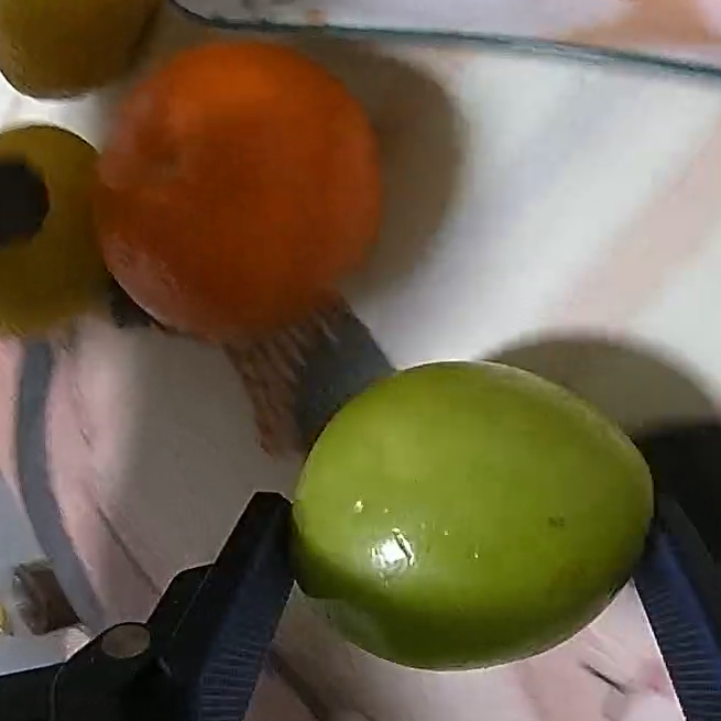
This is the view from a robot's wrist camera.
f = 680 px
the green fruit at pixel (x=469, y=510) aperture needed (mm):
54
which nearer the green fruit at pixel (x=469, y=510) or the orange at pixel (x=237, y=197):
green fruit
